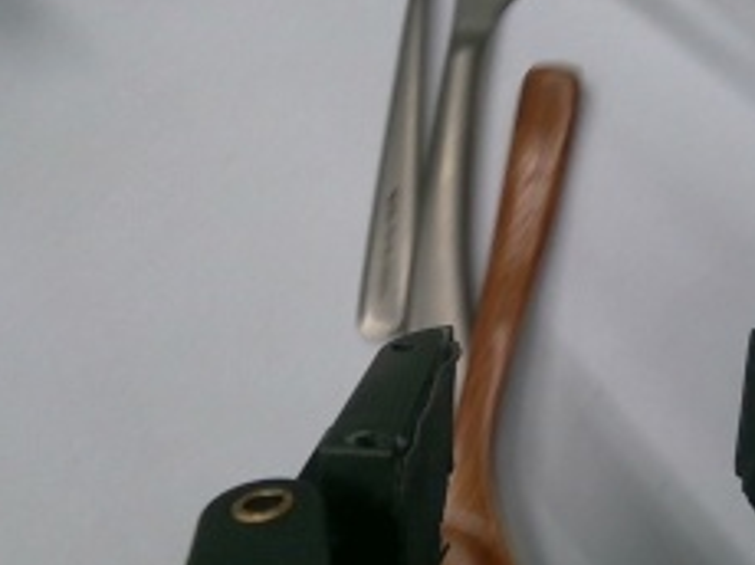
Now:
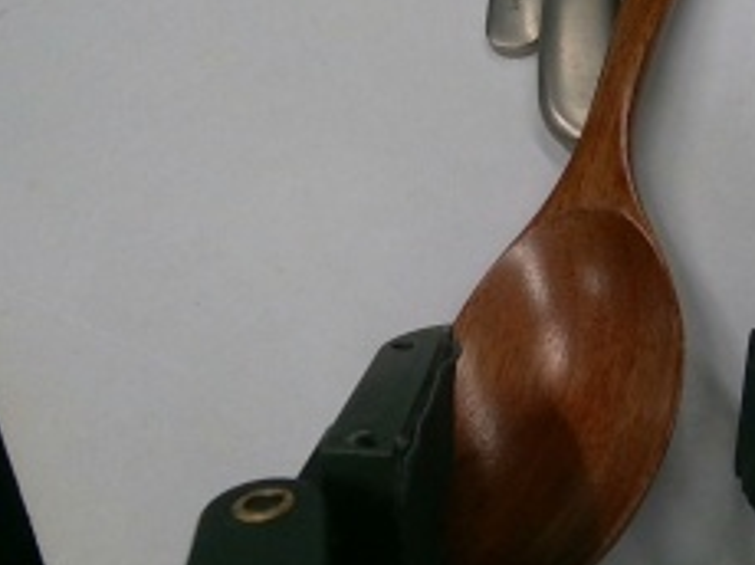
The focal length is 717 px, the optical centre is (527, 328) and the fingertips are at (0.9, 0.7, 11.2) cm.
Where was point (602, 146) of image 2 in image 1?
[469, 461]
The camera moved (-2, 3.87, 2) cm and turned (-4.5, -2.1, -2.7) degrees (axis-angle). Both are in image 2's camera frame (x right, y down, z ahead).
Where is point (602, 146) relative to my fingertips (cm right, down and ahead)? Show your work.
In image 1: (469, 461)
Lens distortion: small
With the camera's turn undone = (469, 461) rotated by (4.5, 2.1, 2.7) degrees = (491, 401)
Disparity in y = 401 - 146 = 255 px
Pixels from centre = 401 - 328 = 73 px
Depth = (focal length * move down - pixels from centre * move ahead) / disparity = (717 * 3.87 - 73 * 2) / 255 = (2774.79 - 146) / 255 = 2628.79 / 255 = 10.3 cm
Right of the camera = (x - centre x) * depth / focal length = (602 - 527) * 10.3 / 717 = 1.1 cm
Down from the camera = (y - centre y) * depth / focal length = (146 - 328) * 10.3 / 717 = -2.6 cm
Offset = (right, down, depth) - fingertips = (1.1, -2.6, 10.3) - (0.9, 0.7, 11.2) = (0.2, -3.3, -0.9) cm
Between the fingers? no
